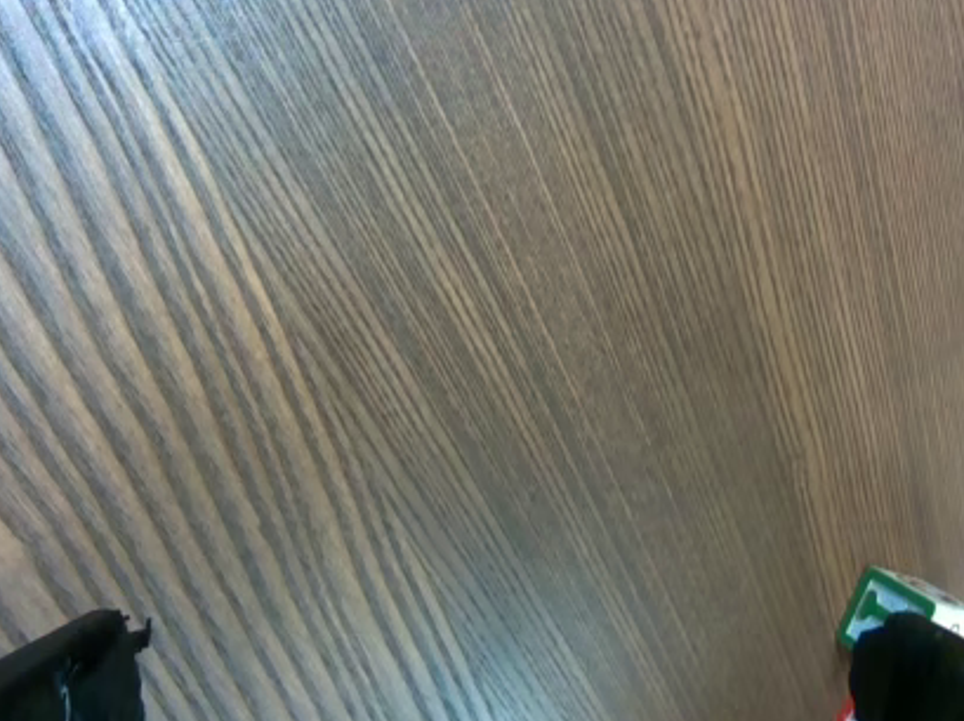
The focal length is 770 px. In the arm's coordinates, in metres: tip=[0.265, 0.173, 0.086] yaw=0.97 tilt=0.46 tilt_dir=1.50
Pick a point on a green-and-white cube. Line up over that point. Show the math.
Green-and-white cube: at (892, 592)
Spot straight below the gripper: (344, 431)
Gap right in the picture ≈ 0.185 m
Gap up in the picture ≈ -0.078 m
Picture right, in the arm's axes = (cos(yaw), sin(yaw)) = (cos(0.97), sin(0.97)) = (0.565, 0.825)
Picture up, in the arm's axes = (-sin(yaw), cos(yaw)) = (-0.825, 0.565)
Move = gap right * picture right + gap up * picture up = 0.185 * (0.565, 0.825) + (-0.078) * (-0.825, 0.565) = (0.169, 0.109) m
New position = tip + move = (0.265, 0.173) + (0.169, 0.109) = (0.434, 0.282) m
Length of the move = sqrt(0.169^2 + 0.109^2) = 0.201 m
Lined up before the move (within 0.02 m)? 0.201 >= 0.02, so no
